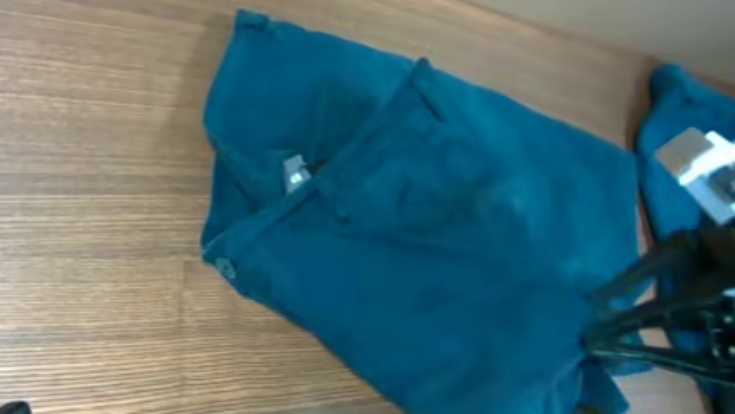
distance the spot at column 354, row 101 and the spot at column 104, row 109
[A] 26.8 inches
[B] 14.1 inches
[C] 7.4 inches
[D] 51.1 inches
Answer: C
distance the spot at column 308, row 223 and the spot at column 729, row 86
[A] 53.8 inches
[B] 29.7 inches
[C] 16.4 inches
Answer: B
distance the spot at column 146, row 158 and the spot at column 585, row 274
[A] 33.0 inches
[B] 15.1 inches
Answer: B
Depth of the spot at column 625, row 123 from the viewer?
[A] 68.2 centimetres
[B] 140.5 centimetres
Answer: A
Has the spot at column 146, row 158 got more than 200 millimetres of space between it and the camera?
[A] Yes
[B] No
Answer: A
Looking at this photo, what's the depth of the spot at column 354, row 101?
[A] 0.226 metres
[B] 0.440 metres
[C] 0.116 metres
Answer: B
